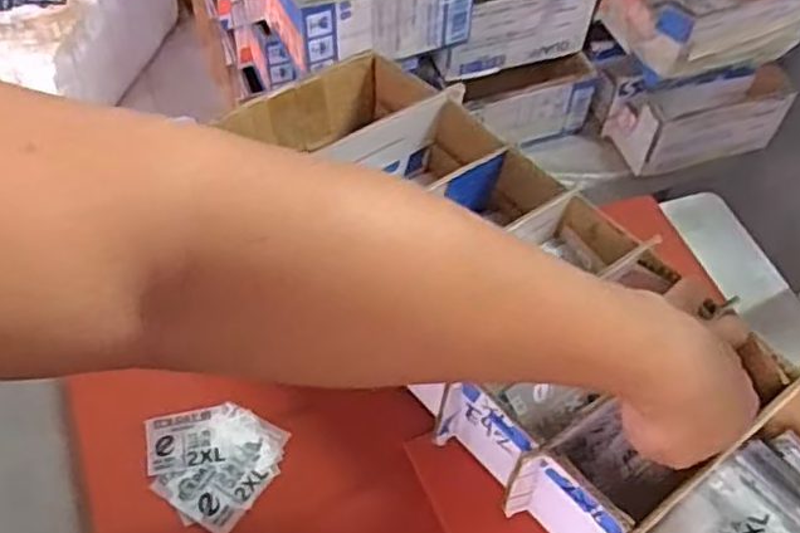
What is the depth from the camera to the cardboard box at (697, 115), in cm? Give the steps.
Edges: (601, 135), (792, 103)
Actual size across the view ~ 19.6 cm
Size in the image = sqrt((792 - 601)**2 + (135 - 103)**2) = 194 px
Focal length ~ 790 px
Depth = focal length * actual size / size in the image = 790 * 19.6 / 194 = 79.8 cm
